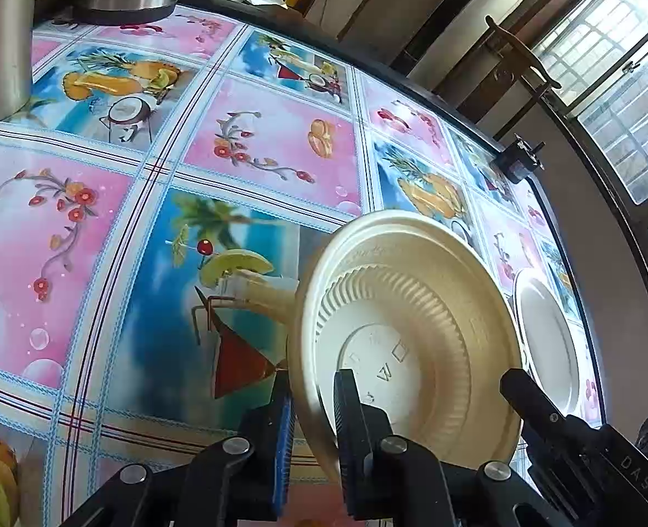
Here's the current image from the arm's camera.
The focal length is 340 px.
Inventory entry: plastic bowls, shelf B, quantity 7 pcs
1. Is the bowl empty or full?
The bowl is empty.
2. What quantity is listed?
7 pcs
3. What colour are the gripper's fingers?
Mostly black
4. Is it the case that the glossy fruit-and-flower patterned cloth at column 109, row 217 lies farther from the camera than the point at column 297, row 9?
no
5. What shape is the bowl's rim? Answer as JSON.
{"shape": "round"}
